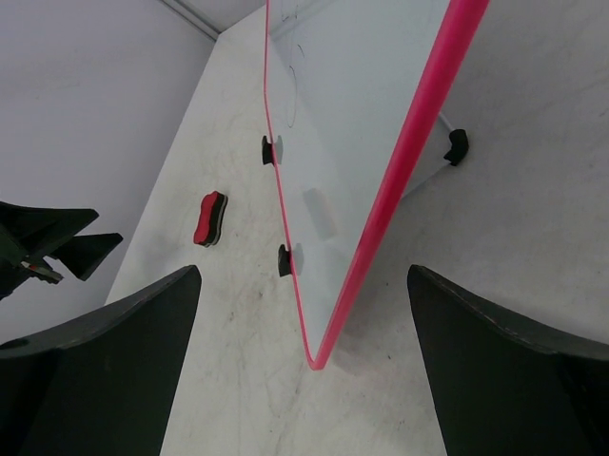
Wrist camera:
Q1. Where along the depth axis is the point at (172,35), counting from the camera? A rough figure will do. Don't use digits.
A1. Seventy-nine centimetres.

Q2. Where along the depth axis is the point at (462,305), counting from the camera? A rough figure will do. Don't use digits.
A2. Ten centimetres.

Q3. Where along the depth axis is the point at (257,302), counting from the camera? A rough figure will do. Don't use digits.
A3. Thirty-seven centimetres.

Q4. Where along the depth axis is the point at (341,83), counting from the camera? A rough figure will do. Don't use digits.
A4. Fifteen centimetres.

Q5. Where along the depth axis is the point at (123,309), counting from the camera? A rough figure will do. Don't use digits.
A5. Ten centimetres.

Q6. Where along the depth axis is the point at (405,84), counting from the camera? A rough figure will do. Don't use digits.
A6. Nine centimetres.

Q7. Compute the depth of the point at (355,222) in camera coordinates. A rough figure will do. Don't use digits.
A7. Thirteen centimetres.

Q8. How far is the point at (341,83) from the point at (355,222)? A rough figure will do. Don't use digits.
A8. Six centimetres.

